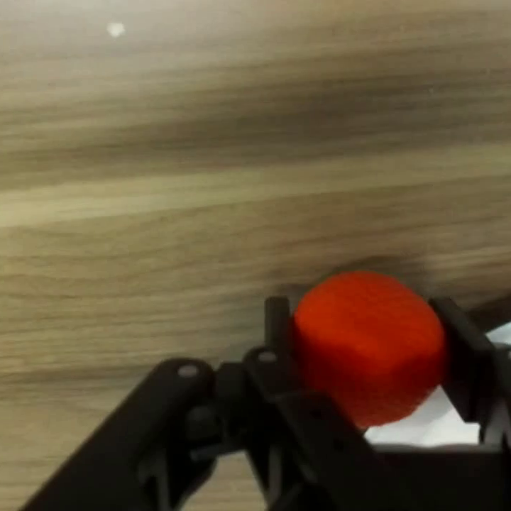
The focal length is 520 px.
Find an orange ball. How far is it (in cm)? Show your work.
Pixel: (366, 325)
Endpoints: (306, 294), (428, 393)
Size in pixels = √((428 − 306)² + (393 − 294)²) = 157 px
Actual size ≈ 4.3 cm
Distance from the camera = focal length × actual size ÷ size in pixels = 520 × 4.3 ÷ 157 = 14.2 cm
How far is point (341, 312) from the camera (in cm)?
14.5
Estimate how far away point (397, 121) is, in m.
0.155
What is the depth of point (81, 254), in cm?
17.8
